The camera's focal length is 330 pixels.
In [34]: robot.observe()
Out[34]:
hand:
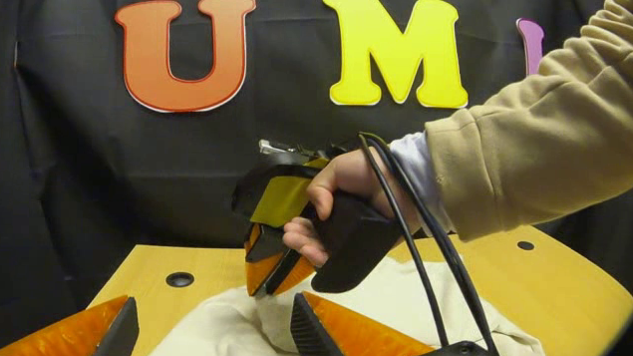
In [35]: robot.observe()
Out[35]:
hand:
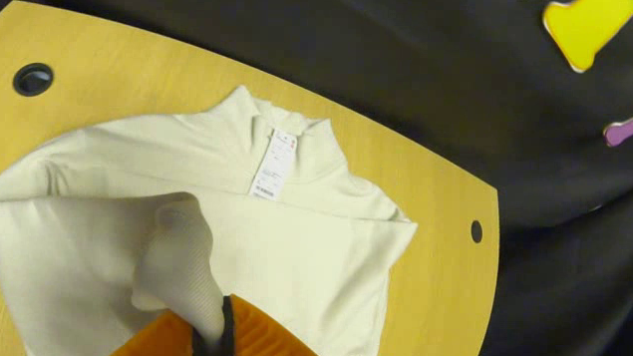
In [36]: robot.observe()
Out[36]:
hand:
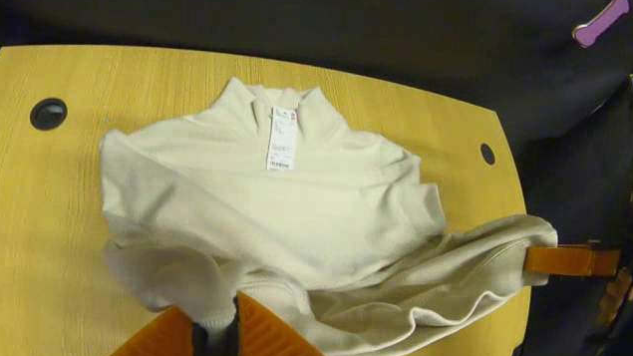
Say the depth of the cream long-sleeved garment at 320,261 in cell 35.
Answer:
It's roughly 0.366 m from the lens.
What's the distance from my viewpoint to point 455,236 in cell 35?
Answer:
Point 455,236 in cell 35 sits about 0.544 m away.
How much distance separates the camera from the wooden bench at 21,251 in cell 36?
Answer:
Somewhere near 0.192 m.
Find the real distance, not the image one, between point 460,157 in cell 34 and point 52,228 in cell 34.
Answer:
Roughly 0.845 m.
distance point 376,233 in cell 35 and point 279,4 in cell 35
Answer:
They're about 0.337 m apart.
